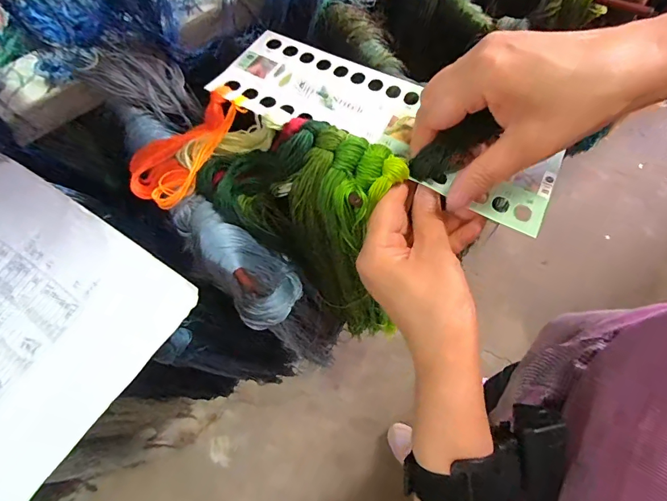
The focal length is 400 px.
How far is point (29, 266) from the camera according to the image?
30.9 cm

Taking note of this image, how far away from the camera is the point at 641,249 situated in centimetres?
132.6

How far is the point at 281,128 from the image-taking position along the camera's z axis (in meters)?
0.298

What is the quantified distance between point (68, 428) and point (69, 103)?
0.258 metres

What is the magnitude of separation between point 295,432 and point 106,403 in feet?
3.810

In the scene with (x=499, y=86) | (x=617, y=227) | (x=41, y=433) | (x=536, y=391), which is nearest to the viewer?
(x=499, y=86)

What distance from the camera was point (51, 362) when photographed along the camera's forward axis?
272 mm

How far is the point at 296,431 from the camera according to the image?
129.3 cm

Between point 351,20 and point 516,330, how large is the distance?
117.3 cm

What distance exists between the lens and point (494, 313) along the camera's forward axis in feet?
4.221

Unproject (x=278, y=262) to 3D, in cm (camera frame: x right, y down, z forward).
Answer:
(-4.7, 1.0, 36.5)

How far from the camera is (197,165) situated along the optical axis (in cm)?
32.2

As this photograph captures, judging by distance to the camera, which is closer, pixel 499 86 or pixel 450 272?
pixel 499 86

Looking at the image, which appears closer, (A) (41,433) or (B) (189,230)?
(A) (41,433)

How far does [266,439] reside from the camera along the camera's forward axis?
1.270 metres

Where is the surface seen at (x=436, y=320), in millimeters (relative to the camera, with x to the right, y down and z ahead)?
(64, 43, 241)

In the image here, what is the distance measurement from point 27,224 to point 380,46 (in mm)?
318

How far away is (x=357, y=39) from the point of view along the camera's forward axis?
359 millimetres

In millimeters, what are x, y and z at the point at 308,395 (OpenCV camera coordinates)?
(-76, 470, 1310)

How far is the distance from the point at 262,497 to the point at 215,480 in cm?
14.6

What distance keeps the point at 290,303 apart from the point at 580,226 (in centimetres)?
135.7

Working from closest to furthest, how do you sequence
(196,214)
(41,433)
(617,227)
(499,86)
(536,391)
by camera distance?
(499,86) → (41,433) → (196,214) → (536,391) → (617,227)
